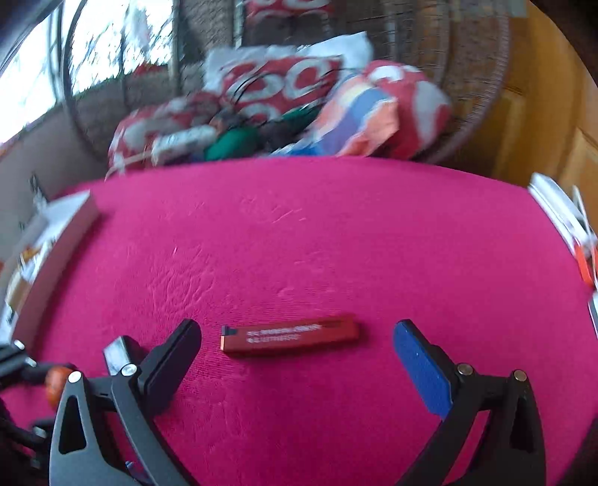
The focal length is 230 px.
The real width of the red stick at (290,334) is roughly 1.6 cm.
